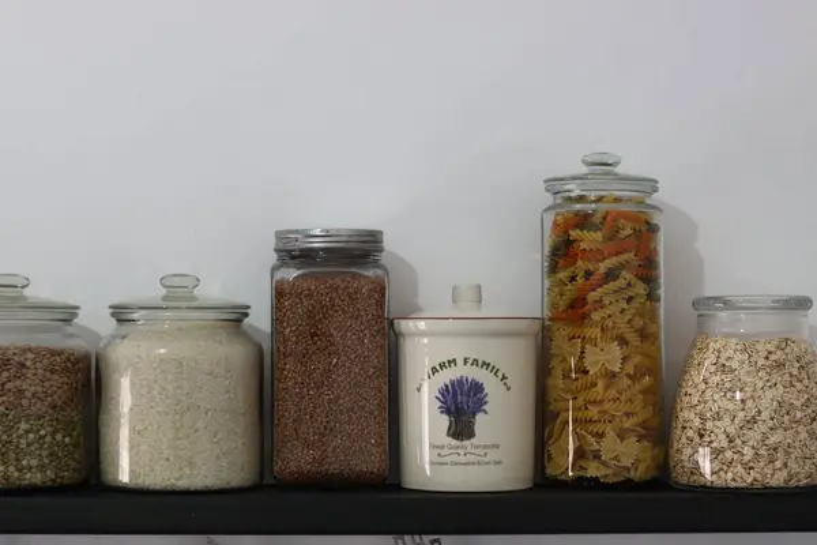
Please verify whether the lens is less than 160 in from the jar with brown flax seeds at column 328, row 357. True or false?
True.
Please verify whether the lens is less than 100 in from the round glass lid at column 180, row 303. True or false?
True.
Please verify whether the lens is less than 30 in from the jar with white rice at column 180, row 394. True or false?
False.
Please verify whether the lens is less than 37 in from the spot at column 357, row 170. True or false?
False.
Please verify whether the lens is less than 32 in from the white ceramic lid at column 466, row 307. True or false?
False.
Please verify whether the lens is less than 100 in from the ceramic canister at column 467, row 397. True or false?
True.
